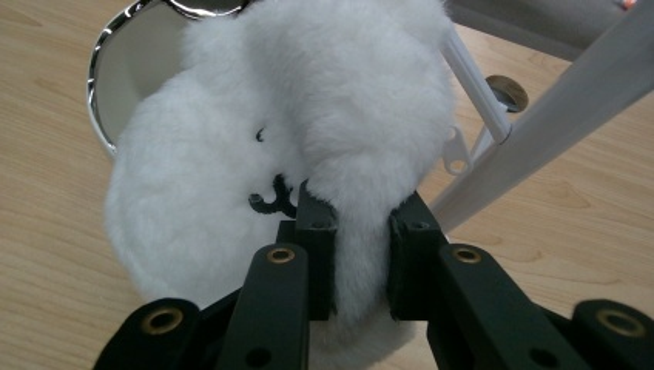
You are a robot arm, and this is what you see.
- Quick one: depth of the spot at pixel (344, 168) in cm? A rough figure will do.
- 9 cm.
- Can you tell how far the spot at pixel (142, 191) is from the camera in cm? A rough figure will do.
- 10 cm.
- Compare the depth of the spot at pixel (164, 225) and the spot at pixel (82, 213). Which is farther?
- The spot at pixel (82, 213).
